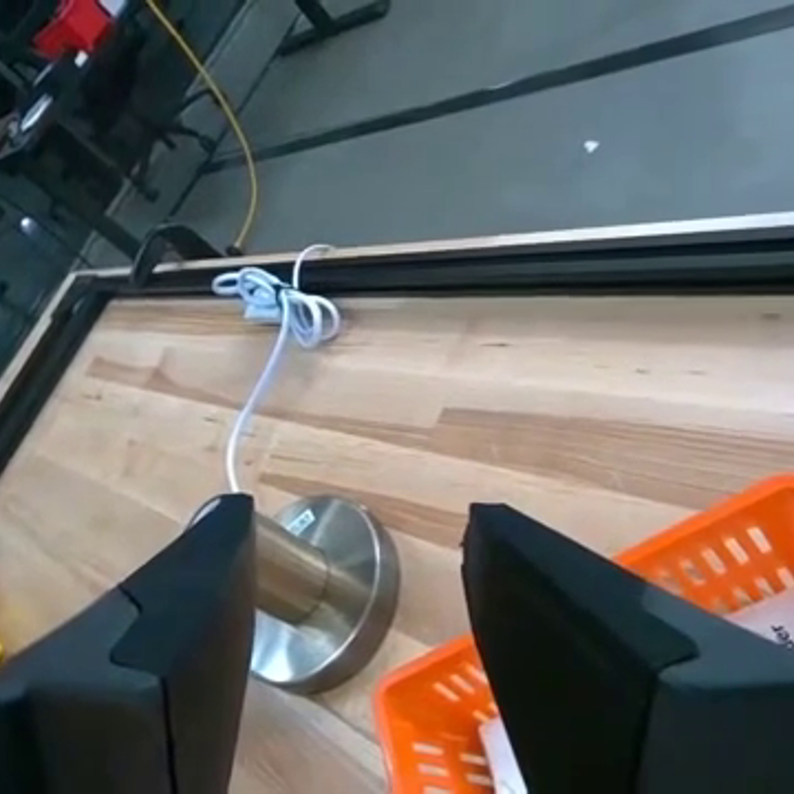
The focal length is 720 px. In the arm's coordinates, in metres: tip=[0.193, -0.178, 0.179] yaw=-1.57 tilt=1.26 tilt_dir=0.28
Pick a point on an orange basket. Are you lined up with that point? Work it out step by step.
Orange basket: at (775, 541)
Going straight down, the gripper lands: below the picture
Error right in the picture ~ 0.040 m
Error up in the picture ~ 0.056 m
Picture right, in the arm's axes = (cos(yaw), sin(yaw)) = (cos(-1.57), sin(-1.57)) = (0.001, -1.000)
Picture up, in the arm's axes = (-sin(yaw), cos(yaw)) = (1.000, 0.001)
Move = error right * picture right + error up * picture up = 0.040 * (0.001, -1.000) + 0.056 * (1.000, 0.001) = (0.056, -0.040) m
Target = tip + move = (0.193, -0.178) + (0.056, -0.040) = (0.249, -0.218) m
Length of the move = sqrt(0.056**2 + (-0.040)**2) = 0.069 m
Lined up (within 0.02 m)? 0.069 >= 0.02, so no
